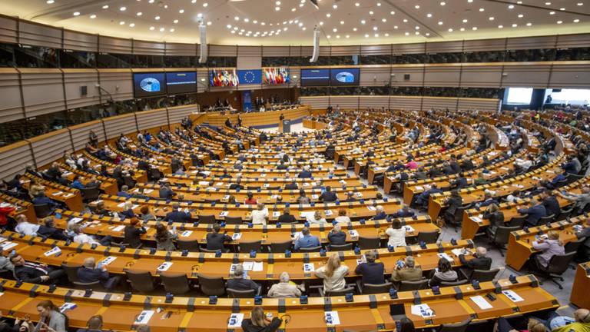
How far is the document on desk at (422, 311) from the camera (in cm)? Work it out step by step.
Edge pixels: (410, 311), (434, 311)
Real size ≈ 39.7 cm
Apparent size = 434 - 410 = 24 px
Focal length ≈ 340 px
Depth = focal length * real size / apparent size = 340 * 39.7 / 24 = 562.4 cm
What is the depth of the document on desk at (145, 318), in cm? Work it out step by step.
Edge pixels: (134, 324), (154, 311)
Real size ≈ 40.4 cm
Apparent size = sqrt((154 - 134)^2 + (324 - 311)^2) = 24 px
Depth = focal length * real size / apparent size = 340 * 40.4 / 24 = 572.3 cm
